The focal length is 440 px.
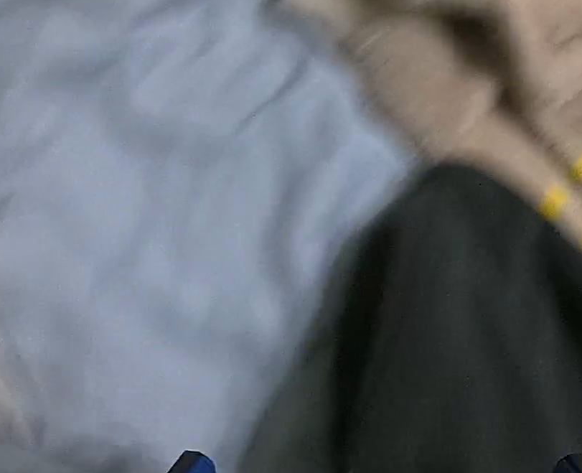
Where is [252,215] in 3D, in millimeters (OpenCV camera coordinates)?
(-17, -10, 198)

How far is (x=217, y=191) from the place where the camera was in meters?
0.194

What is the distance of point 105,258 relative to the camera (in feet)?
0.562

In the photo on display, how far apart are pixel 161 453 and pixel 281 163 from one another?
136mm

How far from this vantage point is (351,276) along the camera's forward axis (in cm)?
20.2

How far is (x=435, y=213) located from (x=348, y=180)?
1.76 inches

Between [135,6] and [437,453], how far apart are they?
0.233 meters

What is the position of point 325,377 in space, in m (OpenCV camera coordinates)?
(0.015, 0.062, 0.189)

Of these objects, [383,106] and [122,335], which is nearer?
[122,335]

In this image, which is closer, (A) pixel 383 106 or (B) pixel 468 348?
(B) pixel 468 348

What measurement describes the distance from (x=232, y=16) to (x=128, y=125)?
75 millimetres

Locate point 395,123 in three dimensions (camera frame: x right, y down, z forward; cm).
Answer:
(5.0, -5.9, 21.5)

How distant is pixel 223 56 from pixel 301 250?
10.3 centimetres

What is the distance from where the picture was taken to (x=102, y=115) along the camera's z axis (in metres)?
0.177

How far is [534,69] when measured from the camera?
0.195 meters

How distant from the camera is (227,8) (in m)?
0.201

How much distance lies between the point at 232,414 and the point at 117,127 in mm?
133

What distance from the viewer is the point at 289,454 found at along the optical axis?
0.574 ft

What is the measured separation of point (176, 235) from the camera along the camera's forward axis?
0.185 metres

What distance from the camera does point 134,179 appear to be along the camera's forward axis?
181 mm
